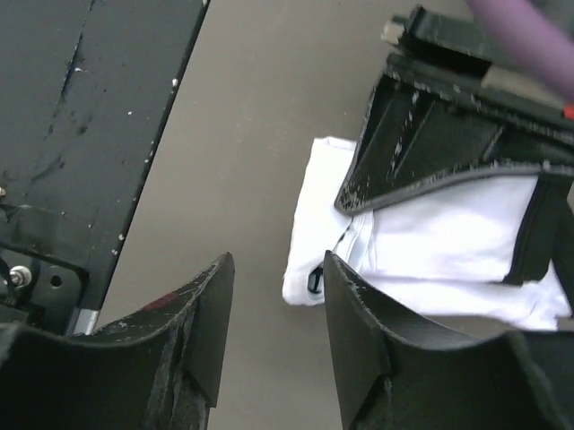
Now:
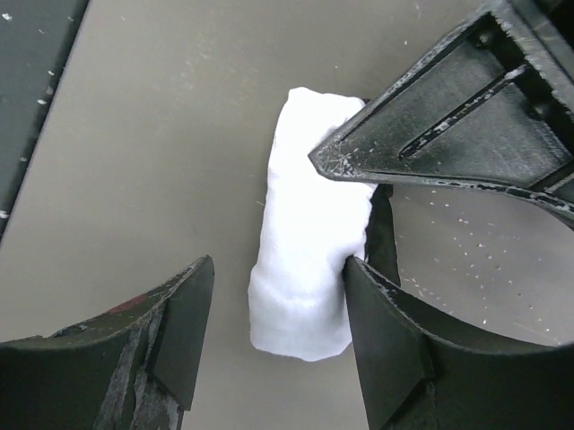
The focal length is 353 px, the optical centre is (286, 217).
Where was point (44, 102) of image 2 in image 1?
[148, 161]
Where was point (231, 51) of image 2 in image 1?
[267, 113]
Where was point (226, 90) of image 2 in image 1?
[265, 139]
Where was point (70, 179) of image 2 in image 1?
[162, 211]
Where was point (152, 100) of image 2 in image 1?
[215, 152]
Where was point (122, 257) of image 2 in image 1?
[196, 267]
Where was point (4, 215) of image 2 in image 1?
[122, 237]
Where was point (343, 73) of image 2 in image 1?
[352, 116]
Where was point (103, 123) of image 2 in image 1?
[183, 171]
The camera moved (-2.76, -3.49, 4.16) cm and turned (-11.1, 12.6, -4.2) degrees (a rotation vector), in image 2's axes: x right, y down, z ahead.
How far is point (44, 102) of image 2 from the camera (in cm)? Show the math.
Match in image 1: (148, 161)
Lens distortion: small
Corrected for the turn = (148, 161) rotated by (11.1, -12.6, 4.2) degrees = (45, 60)
Disparity in y = 60 - 102 = -42 px
Pixels from centre = 60 - 217 = -157 px
Depth = (focal length * move down - pixels from centre * move ahead) / disparity = (353 * (-3.49) - (-157) * 4.16) / (-42) = (-1231.97 - (-653.12)) / (-42) = -578.85 / (-42) = 13.8 cm
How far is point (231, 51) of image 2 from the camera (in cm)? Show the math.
Match in image 1: (267, 113)
Lens distortion: small
Corrected for the turn = (267, 113) rotated by (11.1, -12.6, 4.2) degrees = (193, 23)
Disparity in x = 193 - 231 = -38 px
Pixels from centre = 193 - 286 = -93 px
Depth = (focal length * move right - pixels from centre * move ahead) / disparity = (353 * (-2.76) - (-93) * 4.16) / (-38) = (-974.28 - (-386.88)) / (-38) = -587.4 / (-38) = 15.5 cm
